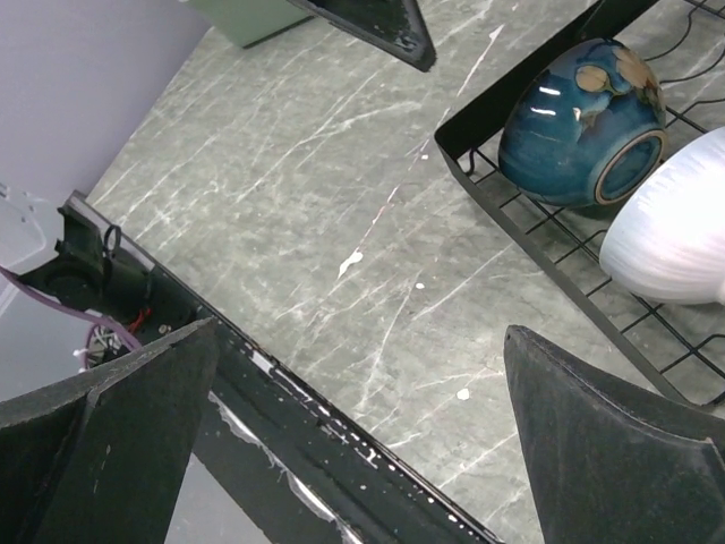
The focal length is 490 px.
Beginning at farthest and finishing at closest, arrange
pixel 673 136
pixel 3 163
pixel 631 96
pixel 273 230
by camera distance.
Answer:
pixel 3 163
pixel 273 230
pixel 673 136
pixel 631 96

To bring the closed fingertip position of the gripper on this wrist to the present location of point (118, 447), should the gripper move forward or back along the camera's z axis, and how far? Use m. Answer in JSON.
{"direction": "back", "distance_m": 0.055}

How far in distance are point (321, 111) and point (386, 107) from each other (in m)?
0.092

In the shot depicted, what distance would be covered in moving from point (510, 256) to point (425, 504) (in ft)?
0.703

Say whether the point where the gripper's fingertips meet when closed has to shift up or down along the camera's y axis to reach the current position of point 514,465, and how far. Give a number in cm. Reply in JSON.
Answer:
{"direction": "down", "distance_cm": 12.5}

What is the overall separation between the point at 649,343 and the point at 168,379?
34.5 cm

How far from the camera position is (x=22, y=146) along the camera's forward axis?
71.0 centimetres

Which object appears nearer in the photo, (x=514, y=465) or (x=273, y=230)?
(x=514, y=465)

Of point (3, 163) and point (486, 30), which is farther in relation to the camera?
point (3, 163)

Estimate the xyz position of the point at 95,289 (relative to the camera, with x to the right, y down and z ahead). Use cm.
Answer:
(-28.7, 1.9, 53.4)

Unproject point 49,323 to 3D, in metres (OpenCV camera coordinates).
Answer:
(-0.436, 0.072, 0.692)

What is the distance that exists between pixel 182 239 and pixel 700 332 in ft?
1.838

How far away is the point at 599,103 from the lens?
11.96 inches

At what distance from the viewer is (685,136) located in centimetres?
38.6

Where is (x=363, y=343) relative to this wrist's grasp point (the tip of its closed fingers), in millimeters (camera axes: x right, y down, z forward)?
(2, 49, 309)

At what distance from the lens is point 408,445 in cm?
40.3

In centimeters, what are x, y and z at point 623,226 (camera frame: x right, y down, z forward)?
(15.5, -2.7, 28.5)

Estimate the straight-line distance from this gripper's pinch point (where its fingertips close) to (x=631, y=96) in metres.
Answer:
0.267

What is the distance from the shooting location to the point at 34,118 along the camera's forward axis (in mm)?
706

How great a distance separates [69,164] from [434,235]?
611 millimetres

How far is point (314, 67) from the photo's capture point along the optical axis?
25.38 inches

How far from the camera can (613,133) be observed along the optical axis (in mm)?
307

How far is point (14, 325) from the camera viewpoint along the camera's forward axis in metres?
0.733

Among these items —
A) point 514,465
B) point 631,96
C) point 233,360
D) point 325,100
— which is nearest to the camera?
point 631,96

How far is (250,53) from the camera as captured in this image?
726 millimetres

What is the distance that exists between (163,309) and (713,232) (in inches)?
21.38

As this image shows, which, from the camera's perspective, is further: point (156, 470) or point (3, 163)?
point (3, 163)
